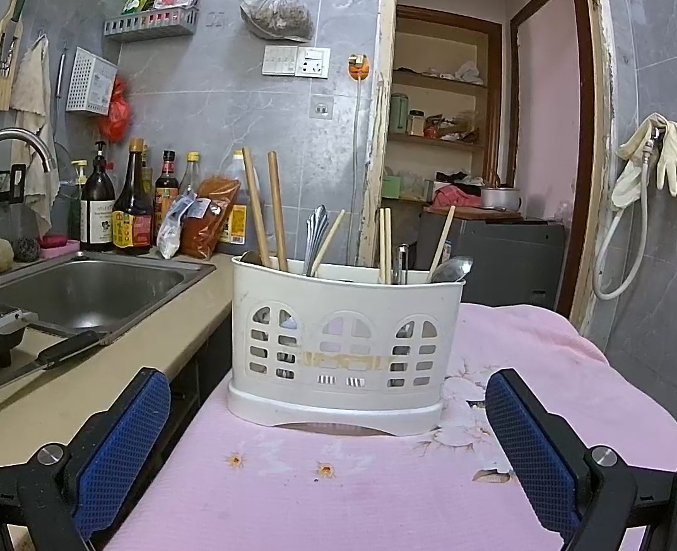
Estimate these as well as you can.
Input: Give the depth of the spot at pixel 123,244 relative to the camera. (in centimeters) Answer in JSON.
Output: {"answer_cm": 76.9}
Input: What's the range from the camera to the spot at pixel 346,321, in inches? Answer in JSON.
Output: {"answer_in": 10.8}
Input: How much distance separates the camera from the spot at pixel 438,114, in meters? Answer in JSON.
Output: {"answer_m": 2.164}
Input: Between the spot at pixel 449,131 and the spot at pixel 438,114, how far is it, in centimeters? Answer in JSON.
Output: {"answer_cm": 13.4}
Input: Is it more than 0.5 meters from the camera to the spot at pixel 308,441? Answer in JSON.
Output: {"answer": false}
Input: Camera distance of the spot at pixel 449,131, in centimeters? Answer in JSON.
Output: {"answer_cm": 214.2}
